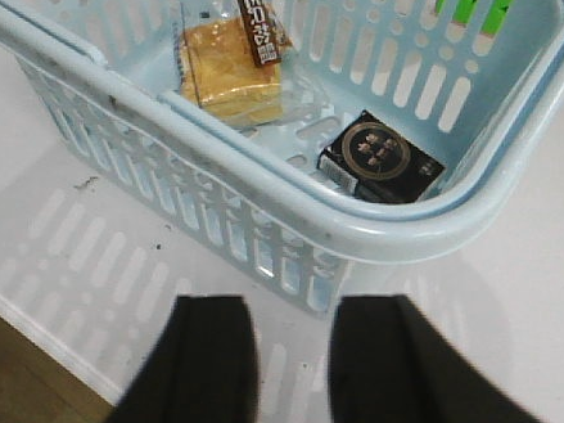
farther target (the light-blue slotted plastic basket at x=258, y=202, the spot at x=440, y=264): the spot at x=440, y=264
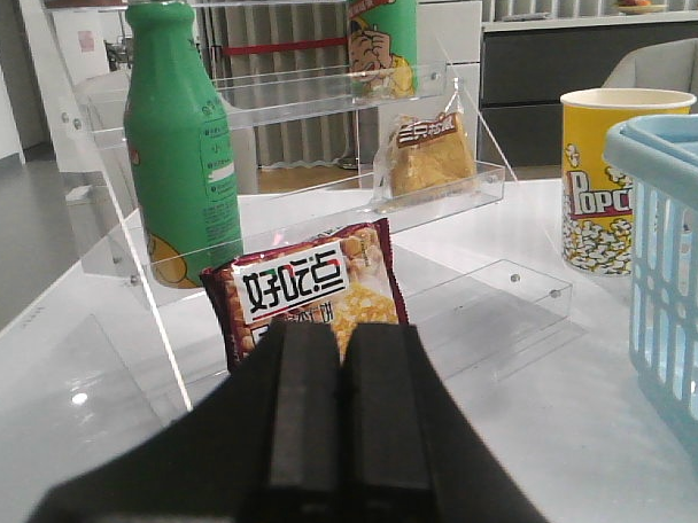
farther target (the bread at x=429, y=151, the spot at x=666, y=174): the bread at x=429, y=151
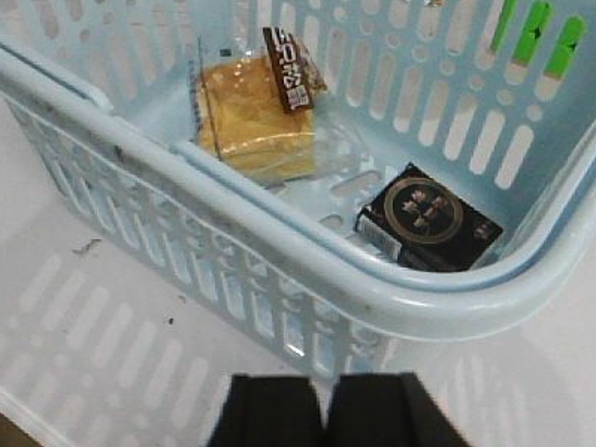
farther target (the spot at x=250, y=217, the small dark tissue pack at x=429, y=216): the small dark tissue pack at x=429, y=216
